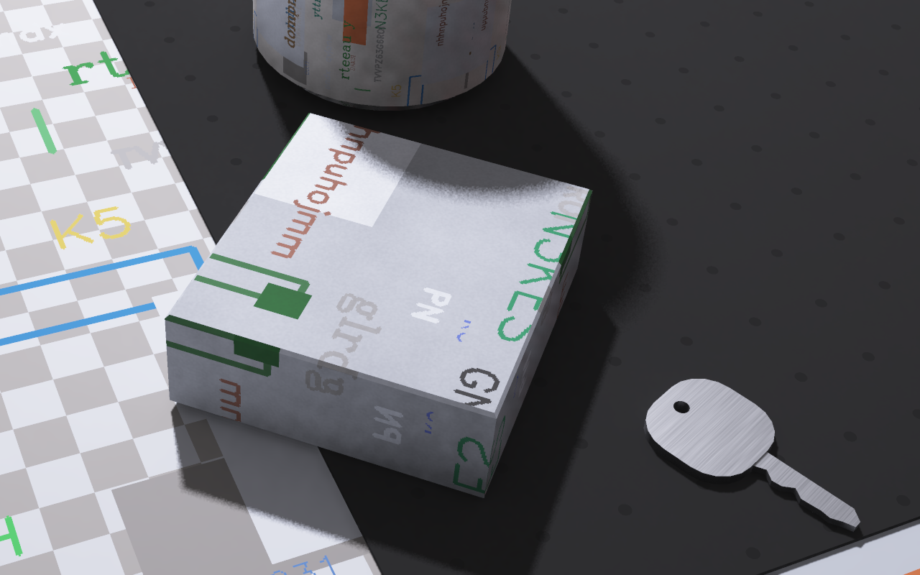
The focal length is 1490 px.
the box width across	8.1 cm
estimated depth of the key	35.0 cm
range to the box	33.8 cm
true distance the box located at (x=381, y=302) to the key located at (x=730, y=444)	8.9 cm
